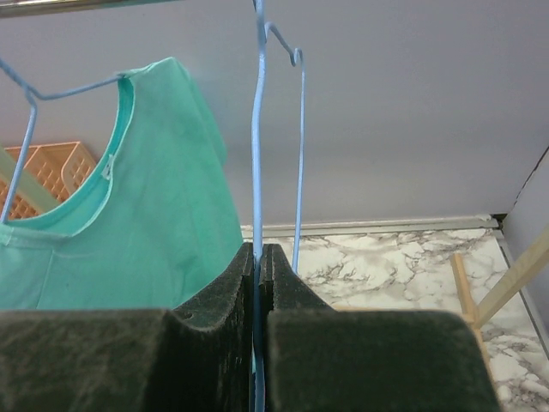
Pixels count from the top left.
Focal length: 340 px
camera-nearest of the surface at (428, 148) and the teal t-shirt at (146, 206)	the teal t-shirt at (146, 206)
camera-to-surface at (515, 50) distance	460 millimetres
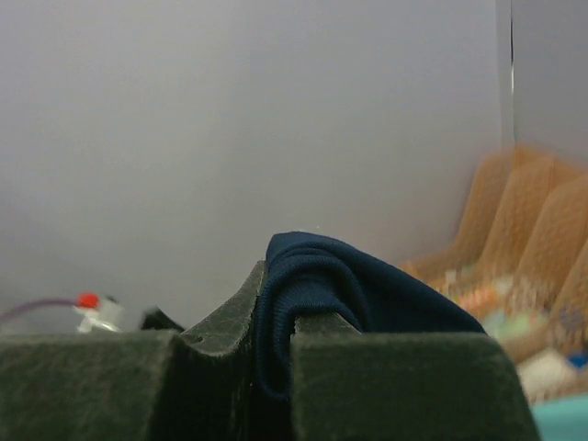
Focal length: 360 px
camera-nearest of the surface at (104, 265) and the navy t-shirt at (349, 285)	the navy t-shirt at (349, 285)
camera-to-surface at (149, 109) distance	548 millimetres
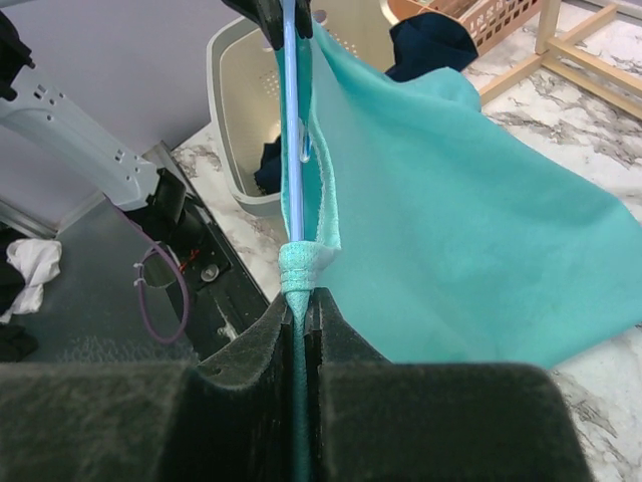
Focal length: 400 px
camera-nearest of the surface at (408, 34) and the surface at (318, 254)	the surface at (318, 254)
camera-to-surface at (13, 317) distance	722 millimetres
